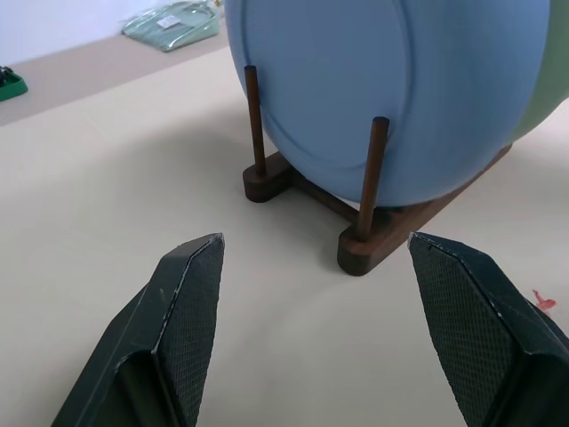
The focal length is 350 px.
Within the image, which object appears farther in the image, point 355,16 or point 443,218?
point 443,218

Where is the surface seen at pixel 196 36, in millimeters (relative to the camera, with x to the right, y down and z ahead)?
(-141, -281, 554)

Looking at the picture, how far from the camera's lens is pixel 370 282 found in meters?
0.205

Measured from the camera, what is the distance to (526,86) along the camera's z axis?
0.475 ft

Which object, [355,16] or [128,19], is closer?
[355,16]

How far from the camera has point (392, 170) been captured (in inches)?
7.13

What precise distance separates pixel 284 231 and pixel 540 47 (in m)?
0.162

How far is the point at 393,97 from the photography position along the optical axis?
0.516 feet

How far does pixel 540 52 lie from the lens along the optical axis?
141 mm

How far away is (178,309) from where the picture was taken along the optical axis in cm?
6.7

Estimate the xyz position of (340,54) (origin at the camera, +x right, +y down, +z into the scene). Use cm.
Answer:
(2.6, -7.6, 16.8)

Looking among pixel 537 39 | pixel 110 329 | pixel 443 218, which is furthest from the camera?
pixel 443 218

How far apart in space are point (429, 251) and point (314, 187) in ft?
0.580

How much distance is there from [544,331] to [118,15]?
0.711 m

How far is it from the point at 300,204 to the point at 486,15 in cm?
16.1

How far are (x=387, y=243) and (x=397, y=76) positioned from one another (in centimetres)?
10.1

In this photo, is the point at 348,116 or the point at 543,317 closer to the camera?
the point at 543,317

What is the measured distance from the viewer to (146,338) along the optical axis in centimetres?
6.0

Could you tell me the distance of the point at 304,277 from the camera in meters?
0.210

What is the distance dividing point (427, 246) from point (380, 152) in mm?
89

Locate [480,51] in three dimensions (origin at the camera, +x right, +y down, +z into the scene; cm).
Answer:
(7.3, -6.2, 13.2)

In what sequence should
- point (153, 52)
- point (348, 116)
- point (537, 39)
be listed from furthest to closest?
point (153, 52) > point (348, 116) > point (537, 39)

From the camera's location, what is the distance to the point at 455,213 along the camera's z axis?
24.7cm
